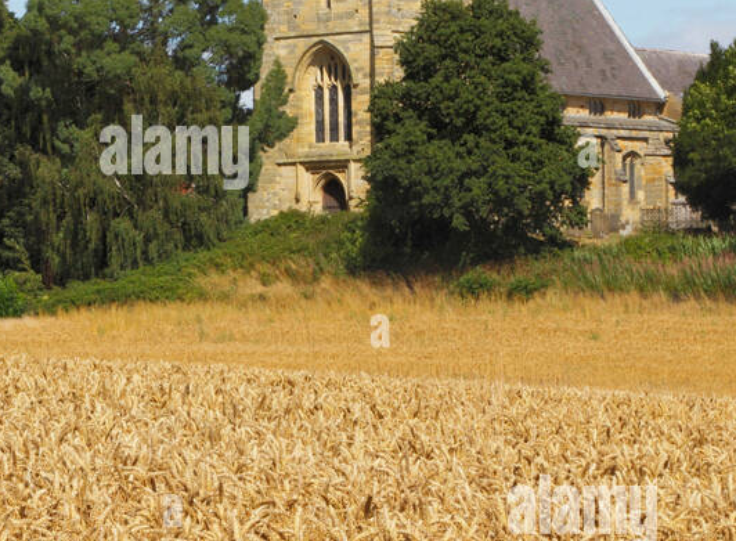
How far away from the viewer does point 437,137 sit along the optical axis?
55.6 metres

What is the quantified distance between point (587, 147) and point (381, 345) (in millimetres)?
19352

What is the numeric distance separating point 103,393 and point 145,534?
10.4m

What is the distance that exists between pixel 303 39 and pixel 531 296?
29026mm

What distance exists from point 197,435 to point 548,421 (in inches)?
178

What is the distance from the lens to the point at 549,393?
72.8ft

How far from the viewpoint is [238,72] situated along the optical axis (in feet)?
223

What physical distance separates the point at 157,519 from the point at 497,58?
1861 inches

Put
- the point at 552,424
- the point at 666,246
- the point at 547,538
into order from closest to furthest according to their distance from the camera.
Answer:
1. the point at 547,538
2. the point at 552,424
3. the point at 666,246

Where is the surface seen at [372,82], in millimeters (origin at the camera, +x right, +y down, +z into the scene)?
(201, -8073, 76081)

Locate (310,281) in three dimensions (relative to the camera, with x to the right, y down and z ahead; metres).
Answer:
(-1.86, 0.36, 57.46)

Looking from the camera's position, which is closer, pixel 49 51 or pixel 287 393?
pixel 287 393

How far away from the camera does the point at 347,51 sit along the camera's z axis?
76.9 meters

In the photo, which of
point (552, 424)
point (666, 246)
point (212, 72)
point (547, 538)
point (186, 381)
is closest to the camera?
point (547, 538)

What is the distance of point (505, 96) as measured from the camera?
55.6m

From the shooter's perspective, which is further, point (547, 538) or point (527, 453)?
point (527, 453)

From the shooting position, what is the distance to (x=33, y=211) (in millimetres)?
59426

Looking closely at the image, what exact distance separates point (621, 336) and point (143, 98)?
2285cm

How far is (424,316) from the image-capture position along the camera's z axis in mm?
51387

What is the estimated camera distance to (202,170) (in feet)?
201

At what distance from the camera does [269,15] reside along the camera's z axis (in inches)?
3086

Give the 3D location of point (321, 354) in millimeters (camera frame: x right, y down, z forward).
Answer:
(-1092, 1974, 41582)

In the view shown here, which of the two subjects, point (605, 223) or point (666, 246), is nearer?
point (666, 246)
